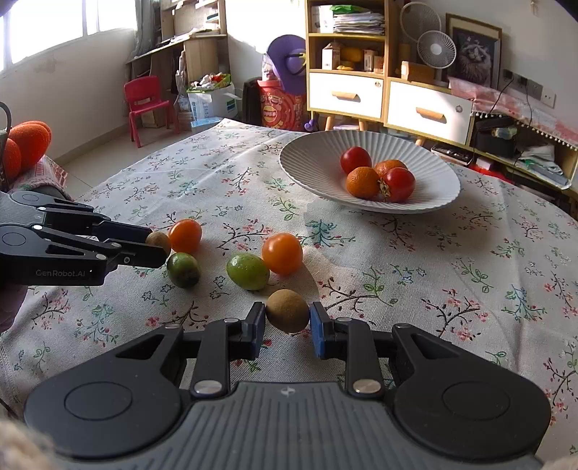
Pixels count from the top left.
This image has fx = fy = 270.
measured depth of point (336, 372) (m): 0.143
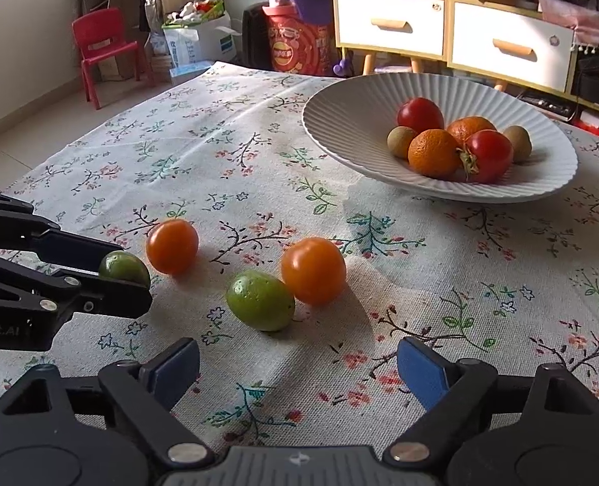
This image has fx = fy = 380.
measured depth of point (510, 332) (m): 0.156
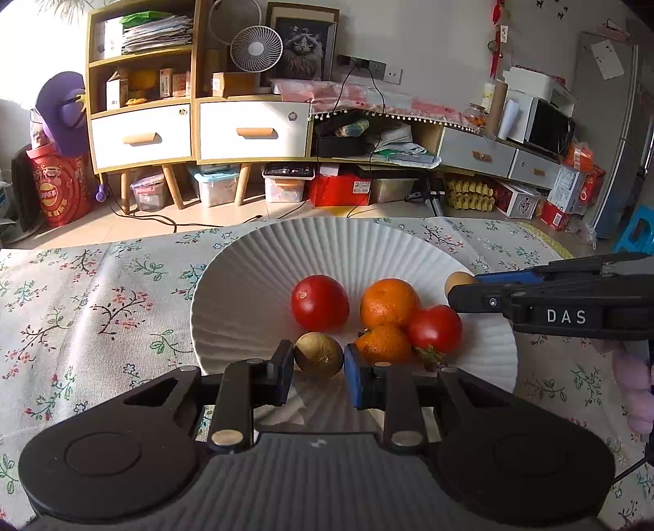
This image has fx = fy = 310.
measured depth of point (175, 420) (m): 0.065
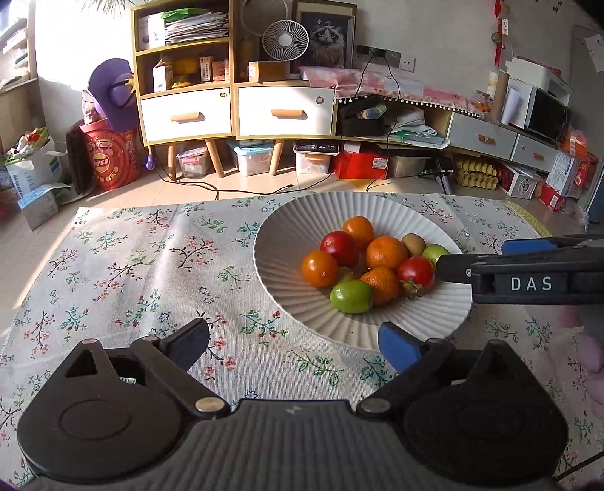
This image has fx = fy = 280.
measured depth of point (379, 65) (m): 1.004
